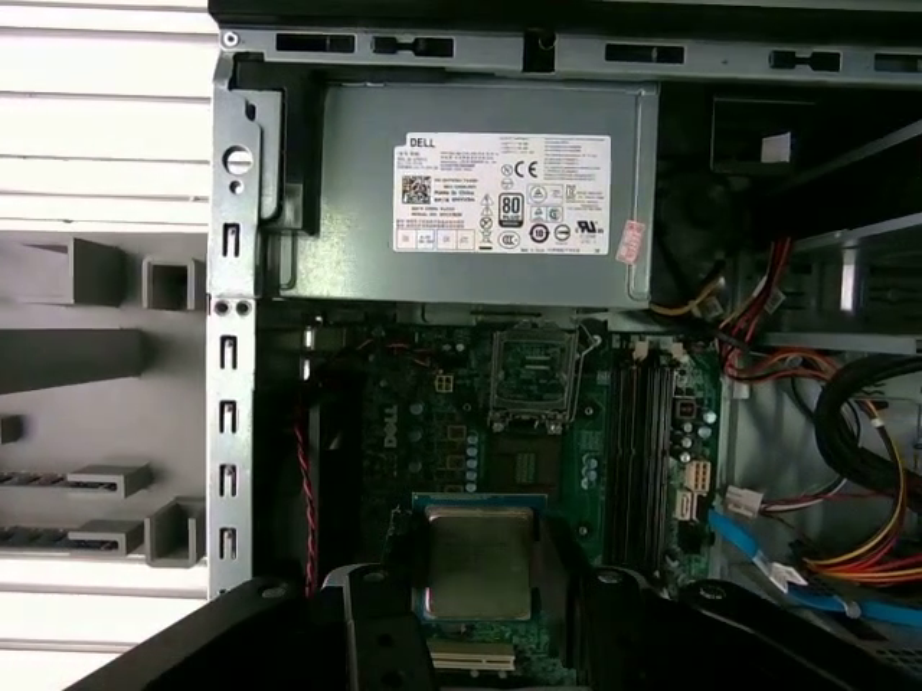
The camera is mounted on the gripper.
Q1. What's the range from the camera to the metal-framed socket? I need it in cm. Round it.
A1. 35cm

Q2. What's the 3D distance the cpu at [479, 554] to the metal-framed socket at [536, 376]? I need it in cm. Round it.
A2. 20cm

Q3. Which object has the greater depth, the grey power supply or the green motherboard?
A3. the green motherboard

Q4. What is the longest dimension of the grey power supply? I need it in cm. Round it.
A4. 12cm

